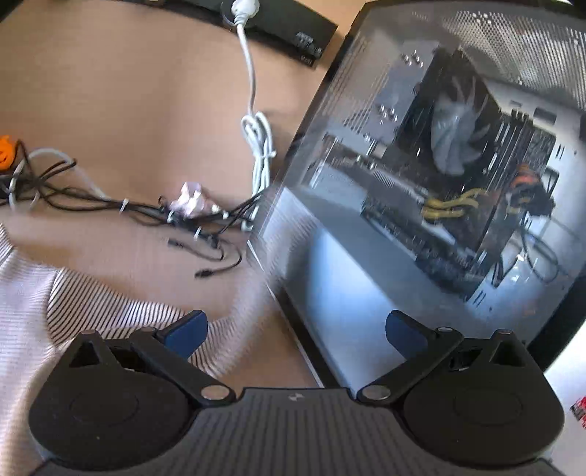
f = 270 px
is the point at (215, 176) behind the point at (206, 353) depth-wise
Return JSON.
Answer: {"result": true}
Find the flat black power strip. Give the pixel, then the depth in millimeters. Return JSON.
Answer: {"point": [293, 29], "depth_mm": 291}
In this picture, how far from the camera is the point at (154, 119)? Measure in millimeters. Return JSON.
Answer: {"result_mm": 309}
